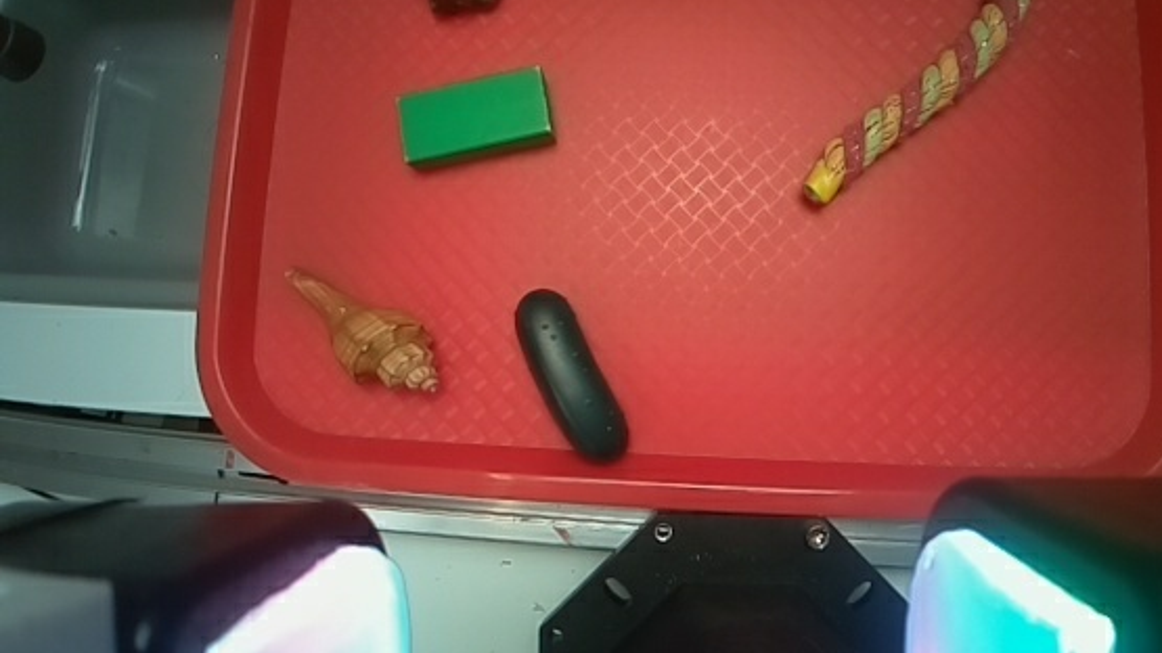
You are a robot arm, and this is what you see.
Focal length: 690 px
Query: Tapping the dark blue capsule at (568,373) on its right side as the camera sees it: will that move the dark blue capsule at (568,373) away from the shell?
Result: No.
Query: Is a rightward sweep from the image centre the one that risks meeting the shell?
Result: No.
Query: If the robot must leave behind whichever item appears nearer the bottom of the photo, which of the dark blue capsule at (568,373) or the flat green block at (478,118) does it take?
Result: The flat green block.
